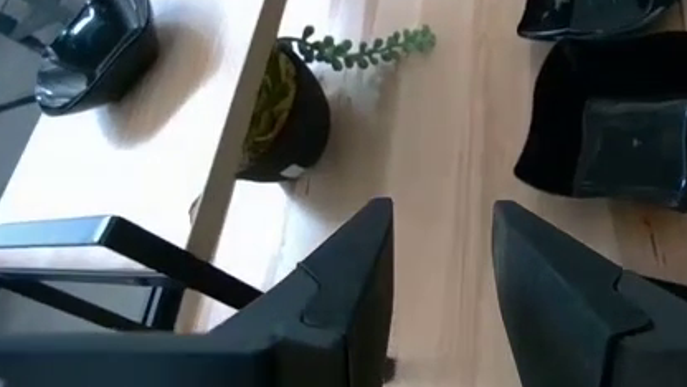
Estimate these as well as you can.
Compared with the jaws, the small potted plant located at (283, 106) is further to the left in the image.
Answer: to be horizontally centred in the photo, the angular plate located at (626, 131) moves left.
